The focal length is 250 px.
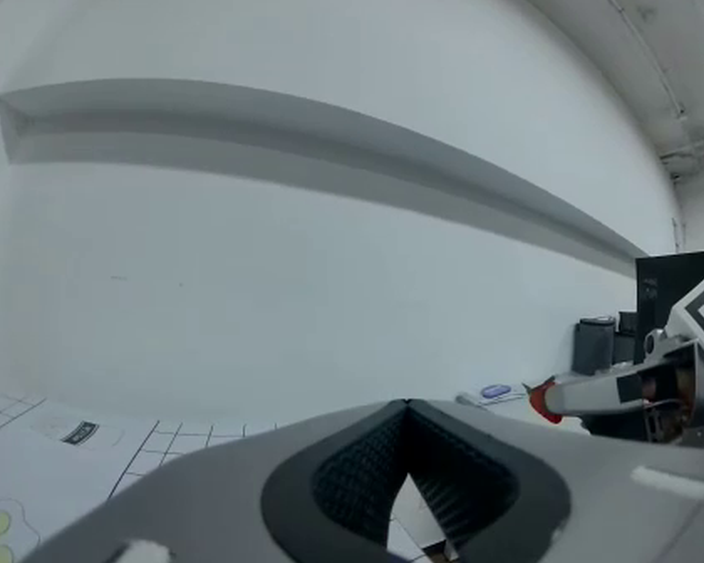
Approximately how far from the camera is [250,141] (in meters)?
0.636

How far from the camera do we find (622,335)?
0.748m

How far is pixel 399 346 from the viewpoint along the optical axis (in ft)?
2.302

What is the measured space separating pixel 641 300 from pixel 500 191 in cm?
62.6

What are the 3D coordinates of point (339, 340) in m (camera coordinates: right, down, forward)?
(-0.035, 0.156, 0.664)

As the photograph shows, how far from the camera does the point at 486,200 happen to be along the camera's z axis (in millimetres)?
814

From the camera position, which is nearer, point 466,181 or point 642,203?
point 466,181

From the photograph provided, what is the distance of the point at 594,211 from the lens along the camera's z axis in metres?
0.800

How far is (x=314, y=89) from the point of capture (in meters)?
0.519

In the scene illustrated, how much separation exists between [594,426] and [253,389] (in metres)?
0.666

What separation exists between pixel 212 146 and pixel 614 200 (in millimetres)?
1824

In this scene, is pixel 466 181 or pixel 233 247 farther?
pixel 466 181

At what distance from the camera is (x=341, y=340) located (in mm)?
664

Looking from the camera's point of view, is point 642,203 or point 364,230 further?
point 642,203

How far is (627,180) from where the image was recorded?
100.7 cm

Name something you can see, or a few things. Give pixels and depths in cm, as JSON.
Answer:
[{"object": "strawberry", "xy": [538, 399], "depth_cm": 16.6}]

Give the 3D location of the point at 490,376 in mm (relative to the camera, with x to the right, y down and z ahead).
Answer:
(480, 346, 778)

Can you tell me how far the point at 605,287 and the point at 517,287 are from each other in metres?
0.888
